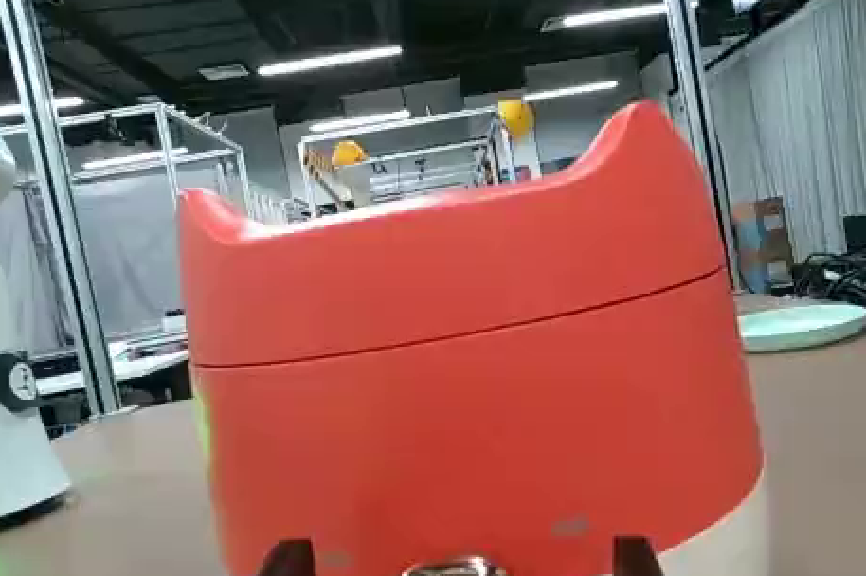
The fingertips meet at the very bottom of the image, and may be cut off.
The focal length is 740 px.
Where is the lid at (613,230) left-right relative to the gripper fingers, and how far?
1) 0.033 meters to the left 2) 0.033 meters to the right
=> 2)
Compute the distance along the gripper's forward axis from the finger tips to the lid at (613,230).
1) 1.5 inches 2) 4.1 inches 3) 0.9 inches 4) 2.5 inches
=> 3)
